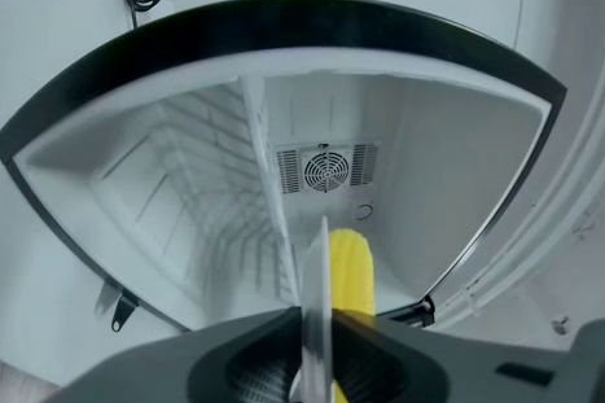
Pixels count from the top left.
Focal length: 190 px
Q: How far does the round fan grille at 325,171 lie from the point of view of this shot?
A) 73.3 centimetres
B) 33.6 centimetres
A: B)
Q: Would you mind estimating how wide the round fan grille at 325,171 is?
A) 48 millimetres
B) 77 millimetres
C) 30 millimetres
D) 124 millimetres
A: B)
